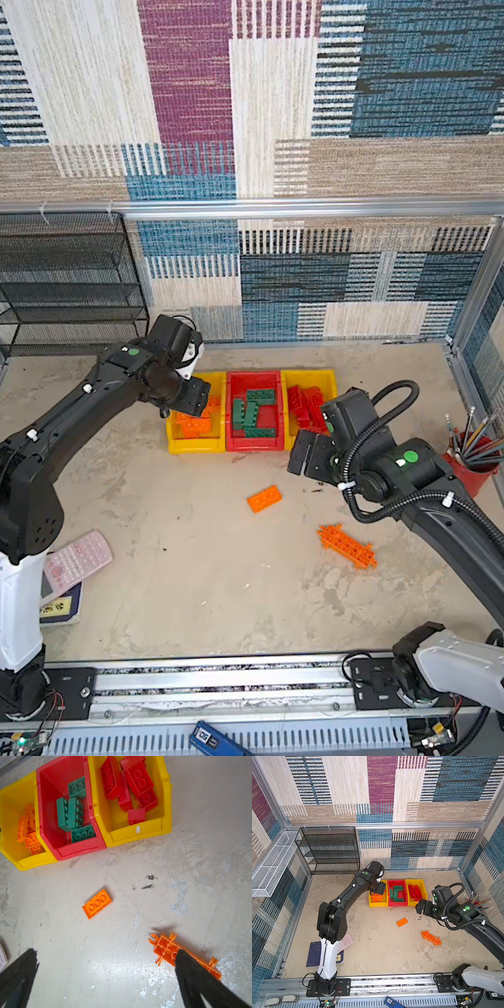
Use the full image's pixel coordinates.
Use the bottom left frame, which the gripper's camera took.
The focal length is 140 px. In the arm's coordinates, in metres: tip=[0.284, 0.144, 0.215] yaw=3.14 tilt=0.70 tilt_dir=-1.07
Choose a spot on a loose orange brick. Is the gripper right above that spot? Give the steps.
Loose orange brick: at (97, 903)
Where the gripper would land: (142, 921)
Error right in the picture: about -0.093 m
Error up in the picture: about 0.033 m
Picture right, in the arm's axes = (cos(yaw), sin(yaw)) = (cos(3.14), sin(3.14)) = (-1.000, 0.002)
Picture up, in the arm's axes = (-sin(yaw), cos(yaw)) = (-0.002, -1.000)
Move = error right * picture right + error up * picture up = -0.093 * (-1.000, 0.002) + 0.033 * (-0.002, -1.000) = (0.093, -0.033) m
New position = tip + move = (0.284, 0.144) + (0.093, -0.033) = (0.377, 0.111) m
Length of the move = sqrt(0.093^2 + (-0.033)^2) = 0.099 m
Lined up (within 0.02 m)? 0.099 >= 0.02, so no
